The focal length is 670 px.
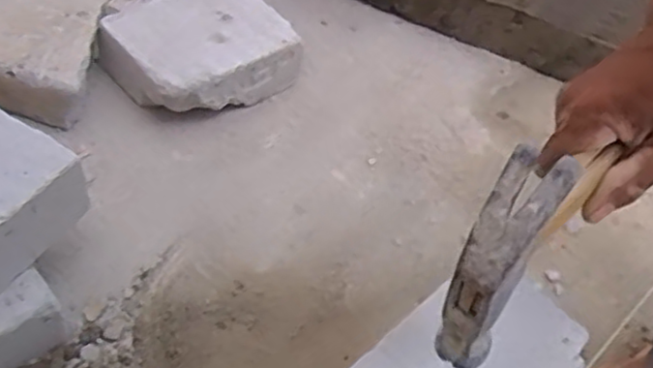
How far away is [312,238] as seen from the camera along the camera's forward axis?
0.73 metres

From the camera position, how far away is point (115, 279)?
66.1 cm

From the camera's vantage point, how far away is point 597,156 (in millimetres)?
414

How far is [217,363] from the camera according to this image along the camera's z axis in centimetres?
62.0

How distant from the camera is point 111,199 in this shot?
0.73 m

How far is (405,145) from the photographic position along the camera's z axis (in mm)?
852

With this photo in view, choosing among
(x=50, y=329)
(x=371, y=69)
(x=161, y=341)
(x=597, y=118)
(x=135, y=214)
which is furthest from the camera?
(x=371, y=69)

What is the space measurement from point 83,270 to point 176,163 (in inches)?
7.08

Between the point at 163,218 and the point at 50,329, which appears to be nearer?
the point at 50,329

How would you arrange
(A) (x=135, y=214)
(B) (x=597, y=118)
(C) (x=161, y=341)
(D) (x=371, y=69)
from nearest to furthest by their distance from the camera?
1. (B) (x=597, y=118)
2. (C) (x=161, y=341)
3. (A) (x=135, y=214)
4. (D) (x=371, y=69)

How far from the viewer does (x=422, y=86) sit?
0.94 m

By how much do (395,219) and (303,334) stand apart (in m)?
0.19

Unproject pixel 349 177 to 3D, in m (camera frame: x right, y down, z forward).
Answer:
(0.025, -0.007, 0.794)

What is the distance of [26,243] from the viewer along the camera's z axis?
54.4 cm

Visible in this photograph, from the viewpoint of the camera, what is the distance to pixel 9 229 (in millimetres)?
517

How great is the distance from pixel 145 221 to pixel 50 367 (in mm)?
196

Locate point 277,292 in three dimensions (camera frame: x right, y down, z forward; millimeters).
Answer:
(-51, 111, 681)

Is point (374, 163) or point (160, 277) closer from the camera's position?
point (160, 277)

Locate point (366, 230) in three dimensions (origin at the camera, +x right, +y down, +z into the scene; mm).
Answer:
(42, 52, 755)

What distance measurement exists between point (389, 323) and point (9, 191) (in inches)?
14.78

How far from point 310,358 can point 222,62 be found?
36.5cm

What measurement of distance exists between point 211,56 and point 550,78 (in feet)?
1.58

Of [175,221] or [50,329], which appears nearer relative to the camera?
[50,329]
